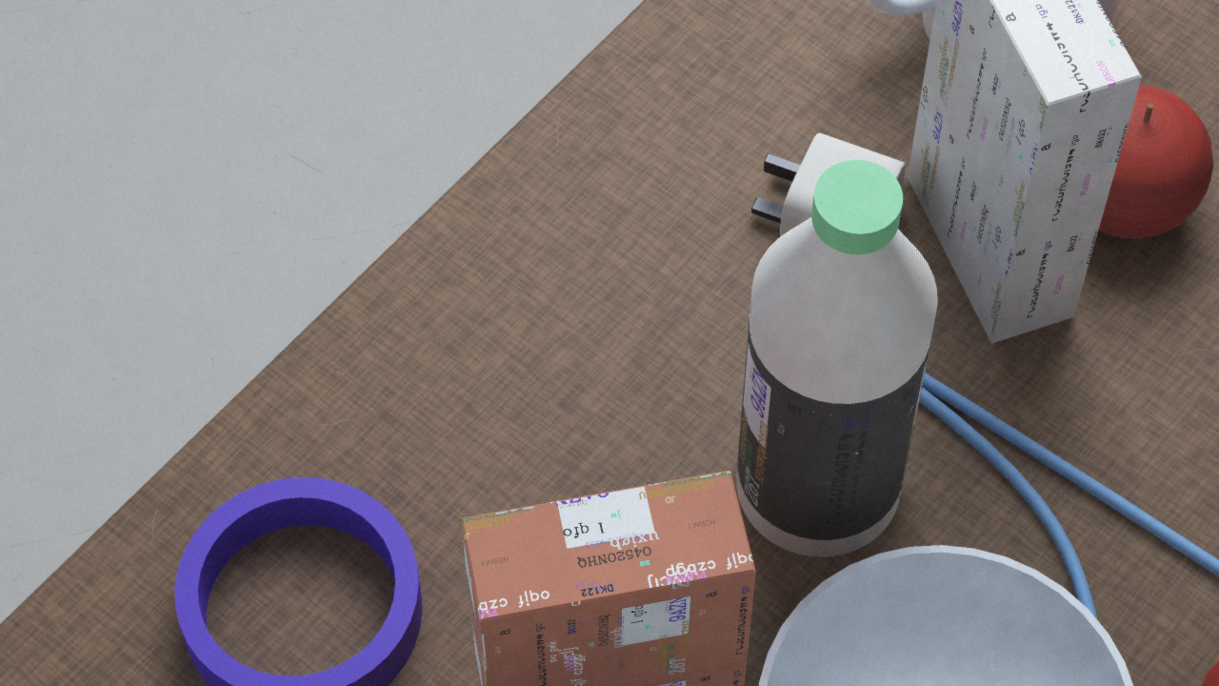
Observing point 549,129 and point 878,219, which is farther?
point 549,129

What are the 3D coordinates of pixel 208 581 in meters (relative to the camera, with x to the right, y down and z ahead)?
(-0.157, 0.093, 1.051)

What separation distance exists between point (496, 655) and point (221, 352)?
1.34 metres

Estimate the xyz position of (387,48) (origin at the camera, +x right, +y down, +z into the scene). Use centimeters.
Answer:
(-19.6, -26.0, 236.2)

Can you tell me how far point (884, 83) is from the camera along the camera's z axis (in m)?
1.18

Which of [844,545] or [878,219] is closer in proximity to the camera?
[878,219]

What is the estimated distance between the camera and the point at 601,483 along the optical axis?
1.08 m

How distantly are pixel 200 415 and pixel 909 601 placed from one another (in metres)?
1.23

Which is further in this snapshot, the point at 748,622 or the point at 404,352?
the point at 404,352

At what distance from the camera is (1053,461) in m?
1.08

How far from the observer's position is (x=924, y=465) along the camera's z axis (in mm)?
1086

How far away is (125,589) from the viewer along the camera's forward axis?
105.9cm

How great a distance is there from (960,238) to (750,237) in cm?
9.1

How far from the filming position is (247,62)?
235.4 cm

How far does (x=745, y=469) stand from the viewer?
3.440 ft

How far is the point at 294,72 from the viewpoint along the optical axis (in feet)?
7.70

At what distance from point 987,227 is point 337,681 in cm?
31.4
